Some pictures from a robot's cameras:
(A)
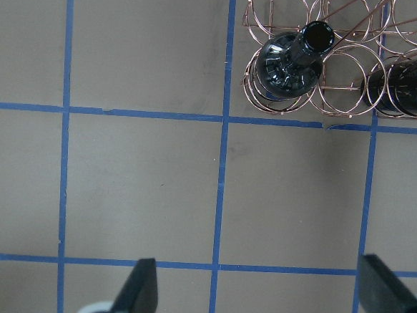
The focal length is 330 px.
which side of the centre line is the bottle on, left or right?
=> right
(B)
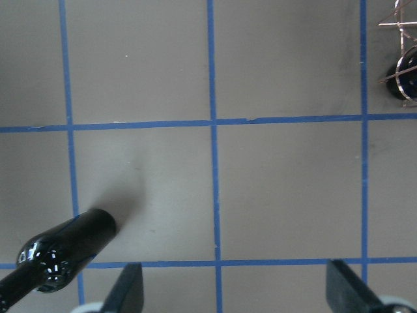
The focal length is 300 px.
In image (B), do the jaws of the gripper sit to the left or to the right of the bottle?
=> right
